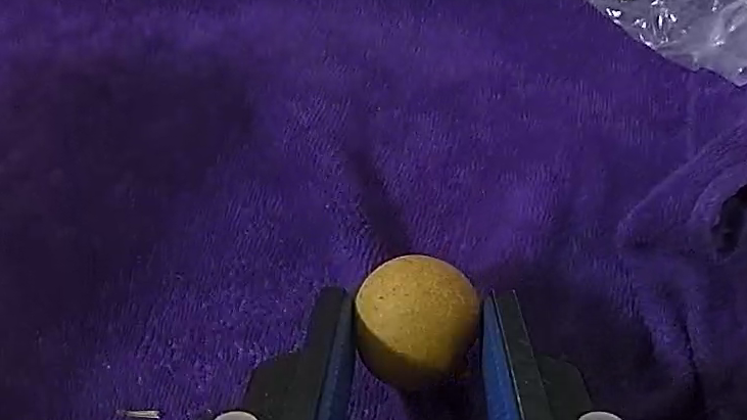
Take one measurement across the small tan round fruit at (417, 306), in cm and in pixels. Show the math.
Physical size ≈ 2.5 cm
Edge pixels: (417, 255), (417, 389)
Apparent size = 389 - 255 = 134 px
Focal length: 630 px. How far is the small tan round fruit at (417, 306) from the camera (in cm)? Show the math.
Distance = focal length * physical size / apparent size = 630 * 2.5 / 134 = 11.8 cm
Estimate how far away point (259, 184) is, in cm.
16.4
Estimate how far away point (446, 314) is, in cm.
10.9
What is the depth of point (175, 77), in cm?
19.6
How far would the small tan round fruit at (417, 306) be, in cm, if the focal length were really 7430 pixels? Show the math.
Distance = focal length * physical size / apparent size = 7430 * 2.5 / 134 = 138.6 cm
